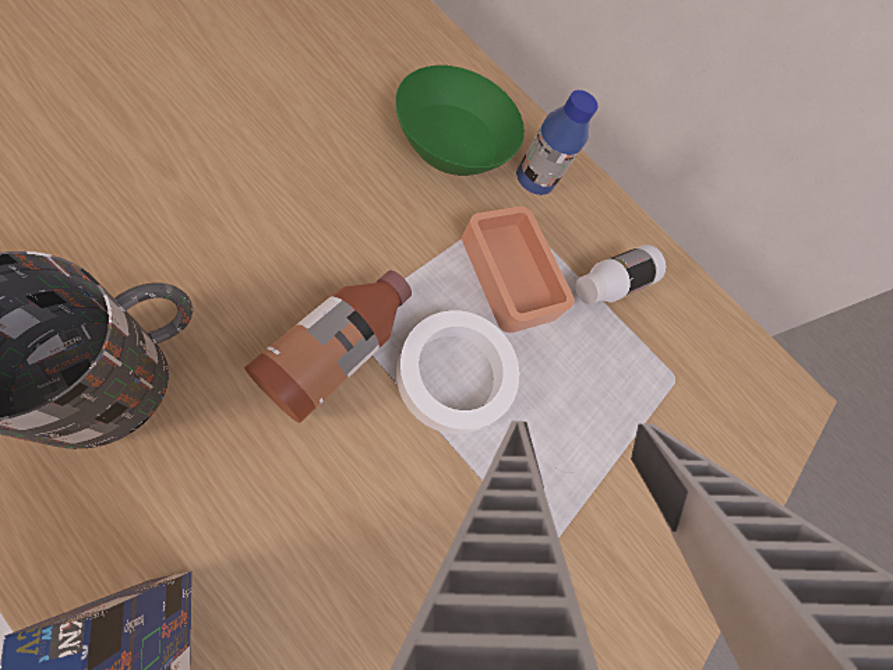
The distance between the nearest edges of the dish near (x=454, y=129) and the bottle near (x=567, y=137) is 1 centimeter.
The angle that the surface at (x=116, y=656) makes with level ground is 90 degrees.
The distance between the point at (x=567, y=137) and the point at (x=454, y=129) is 14 centimeters.
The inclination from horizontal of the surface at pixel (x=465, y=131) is 0 degrees.
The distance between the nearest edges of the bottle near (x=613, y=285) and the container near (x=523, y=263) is 2 centimeters.
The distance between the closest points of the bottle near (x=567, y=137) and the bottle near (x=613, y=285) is 11 centimeters.
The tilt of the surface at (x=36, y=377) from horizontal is 0 degrees.
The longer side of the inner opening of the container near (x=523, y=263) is 11 centimeters.
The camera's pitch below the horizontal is 64 degrees.
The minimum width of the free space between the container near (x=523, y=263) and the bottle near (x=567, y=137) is 6 centimeters.
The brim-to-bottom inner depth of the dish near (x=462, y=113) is 3 centimeters.
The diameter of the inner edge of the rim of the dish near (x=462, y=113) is 14 centimeters.
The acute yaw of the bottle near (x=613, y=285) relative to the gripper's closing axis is 29 degrees.
